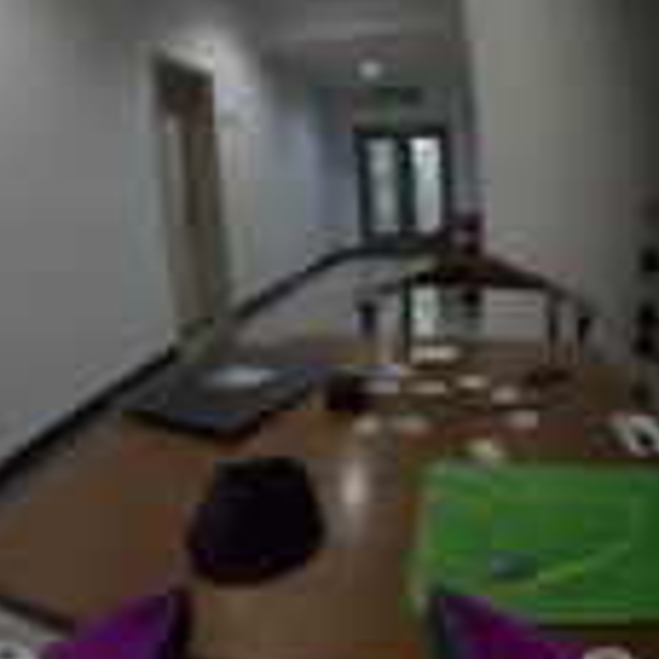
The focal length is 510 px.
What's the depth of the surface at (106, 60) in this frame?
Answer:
~2273 millimetres.
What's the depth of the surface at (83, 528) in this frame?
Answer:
~392 millimetres.
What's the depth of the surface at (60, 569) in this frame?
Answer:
~336 millimetres.
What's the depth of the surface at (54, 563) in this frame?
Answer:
~343 millimetres.
